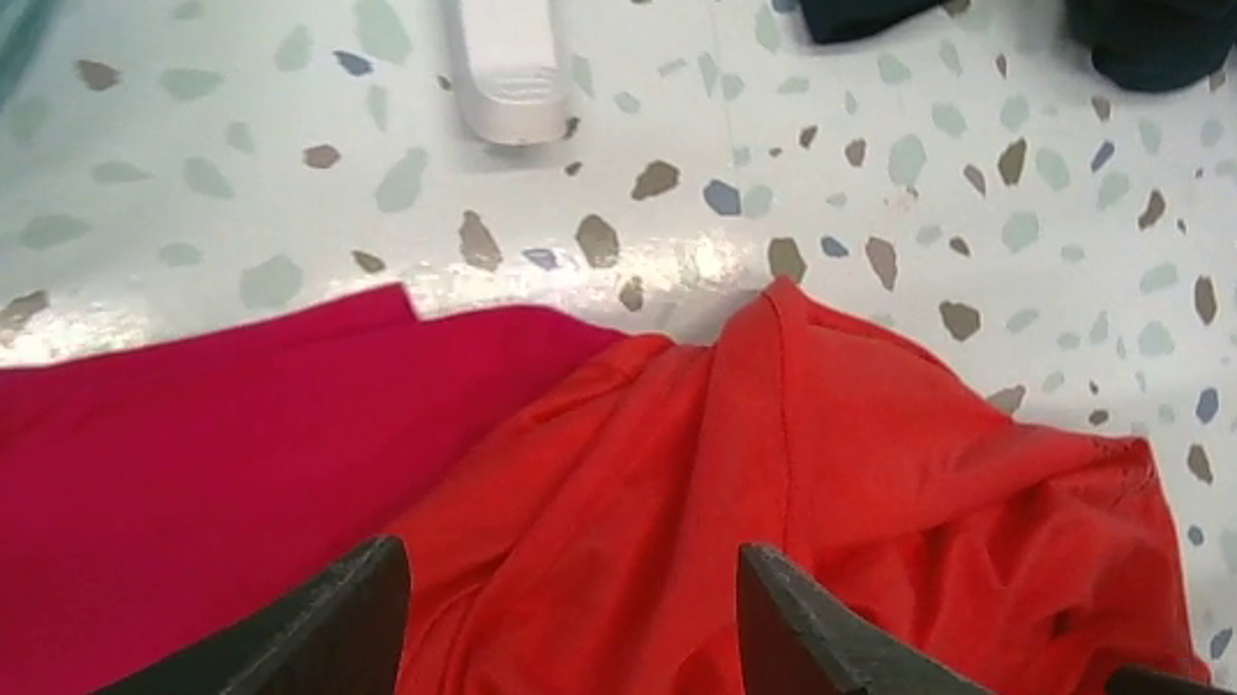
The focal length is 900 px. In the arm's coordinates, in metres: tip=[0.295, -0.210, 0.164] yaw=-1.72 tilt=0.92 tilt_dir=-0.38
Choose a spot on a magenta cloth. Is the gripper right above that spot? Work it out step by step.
Magenta cloth: pixel (79, 518)
Spot straight below the gripper: (479, 516)
Offset right in the picture ≈ -0.105 m
Offset up in the picture ≈ -0.001 m
Picture right, in the arm's axes = (cos(yaw), sin(yaw)) = (cos(-1.72), sin(-1.72)) = (-0.149, -0.989)
Picture up, in the arm's axes = (-sin(yaw), cos(yaw)) = (0.989, -0.149)
Move = offset right · picture right + offset up · picture up = -0.105 · (-0.149, -0.989) + (-0.001) · (0.989, -0.149) = (0.015, 0.104) m
Target = tip + move = (0.295, -0.210) + (0.015, 0.104) = (0.310, -0.106) m
Distance to move = √(0.015² + 0.104²) = 0.105 m
Lined up (within 0.02 m)? 0.105 ≥ 0.02, so no
